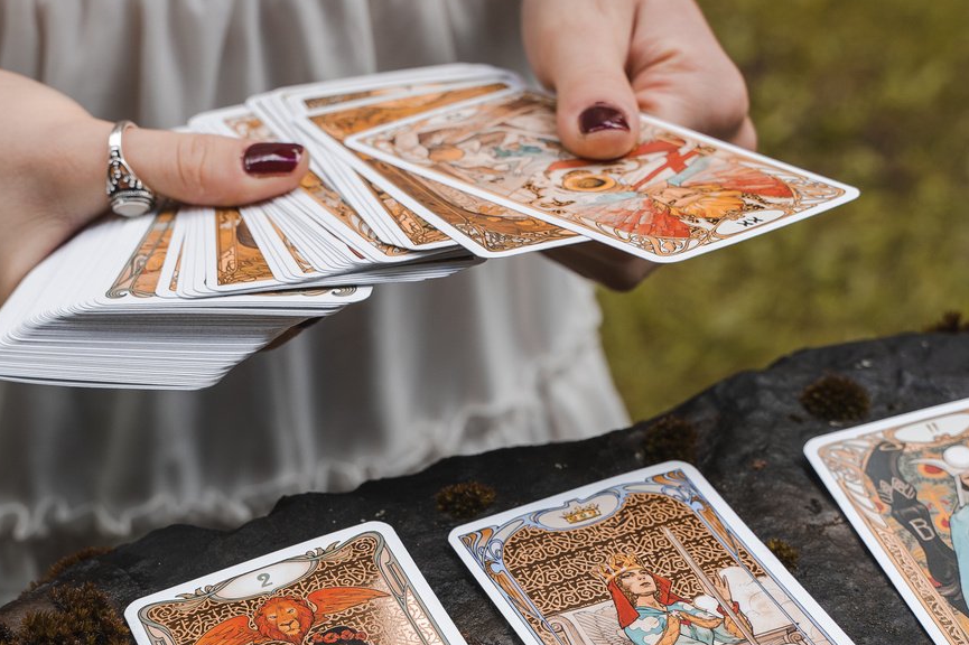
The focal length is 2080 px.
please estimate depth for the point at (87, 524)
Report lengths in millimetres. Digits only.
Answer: 736
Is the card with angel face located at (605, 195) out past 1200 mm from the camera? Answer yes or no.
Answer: No
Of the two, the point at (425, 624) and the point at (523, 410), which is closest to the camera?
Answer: point at (425, 624)
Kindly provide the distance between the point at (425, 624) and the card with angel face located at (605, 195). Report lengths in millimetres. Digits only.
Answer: 141
